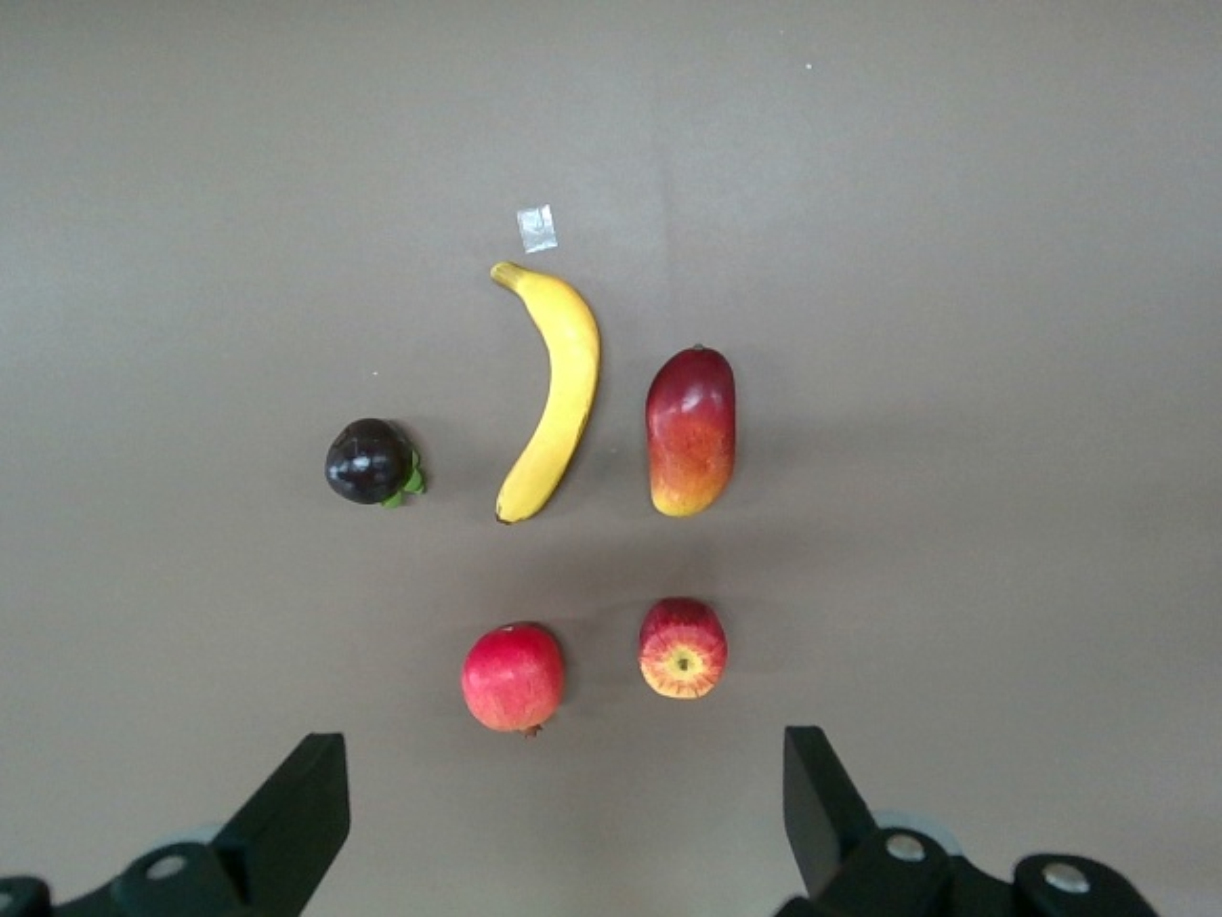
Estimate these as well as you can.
**Question:** To bring the banana to the small dark purple fruit at x=371, y=457, is the motion to the right or to the left in the image?
**Answer:** Left

**Question:** In the photo, is the small dark purple fruit at x=371, y=457 right or left of the apple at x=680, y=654?
**Answer:** Left

**Question:** Does the small dark purple fruit at x=371, y=457 come in wider than 30 millimeters? Return a boolean.
**Answer:** True

**Question:** Say whether the banana appears up or down from the apple in the image.
**Answer:** Up

